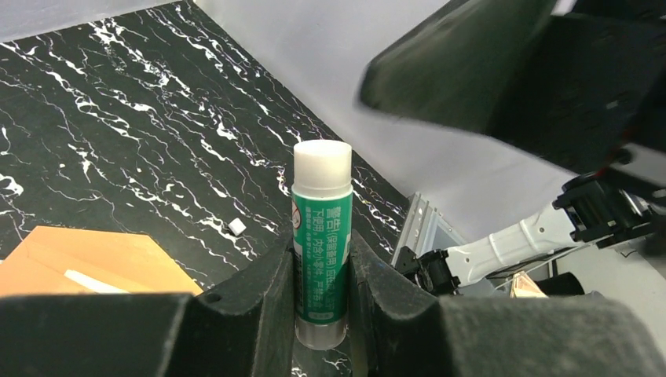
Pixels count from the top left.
(1) which of the green glue stick at (322, 228) and the point at (451, 200) does the camera see from farther away
Solution: the point at (451, 200)
(2) Length of the straight line joining the green glue stick at (322, 228) and the point at (32, 188)? Give it in inches. Roughly is fine.
Solution: 19 inches
(3) Range to the point at (218, 215)? Give it in inches. Roughly is fine.
Solution: 21 inches
(4) how far is the point at (218, 215) from the point at (559, 173) in real life
Give it in inches. Roughly is fine.
Solution: 27 inches
(5) From the camera, how far is the point at (559, 173)? Give it in inches. Roughly is fine.
Solution: 28 inches
